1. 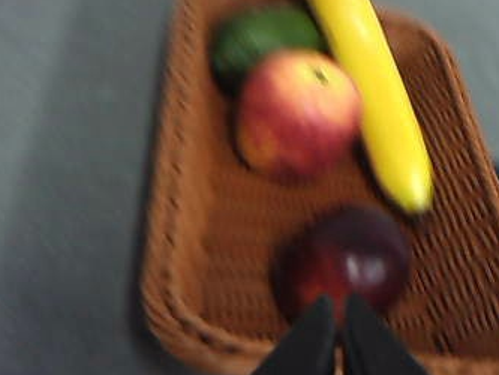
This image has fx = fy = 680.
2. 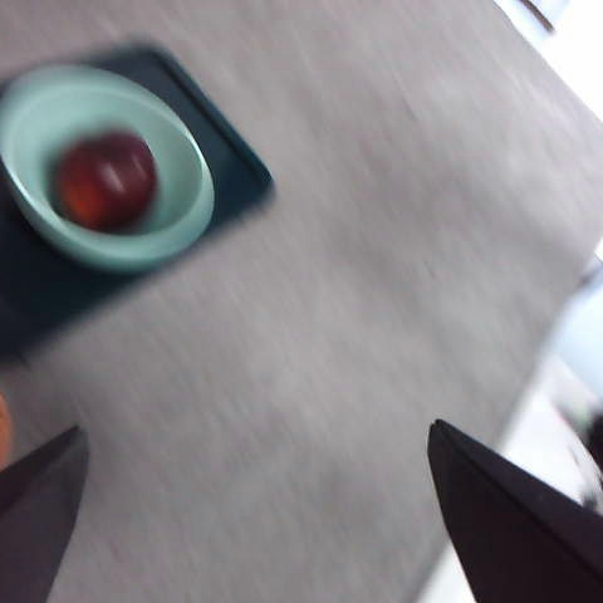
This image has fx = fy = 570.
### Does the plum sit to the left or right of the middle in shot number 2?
left

